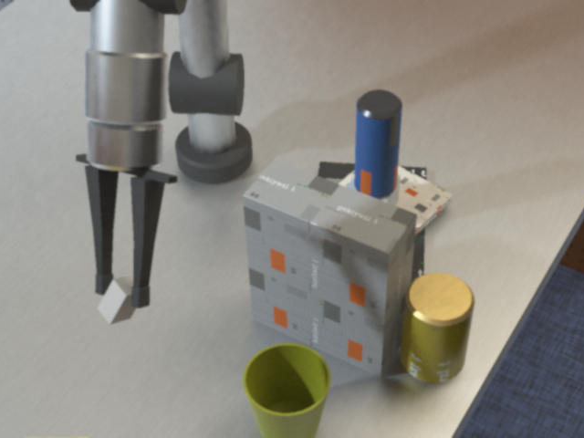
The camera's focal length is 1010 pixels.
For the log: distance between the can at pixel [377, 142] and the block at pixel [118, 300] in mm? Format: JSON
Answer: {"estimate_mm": 416}
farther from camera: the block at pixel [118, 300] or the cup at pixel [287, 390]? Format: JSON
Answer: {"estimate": "cup"}
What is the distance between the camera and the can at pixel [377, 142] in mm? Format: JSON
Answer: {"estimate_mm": 1176}
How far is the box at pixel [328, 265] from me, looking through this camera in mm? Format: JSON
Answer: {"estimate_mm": 1056}
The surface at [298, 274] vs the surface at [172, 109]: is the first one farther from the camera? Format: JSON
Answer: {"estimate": false}
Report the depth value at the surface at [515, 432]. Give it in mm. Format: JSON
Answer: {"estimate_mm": 2069}
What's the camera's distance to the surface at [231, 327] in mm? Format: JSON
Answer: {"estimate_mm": 1197}
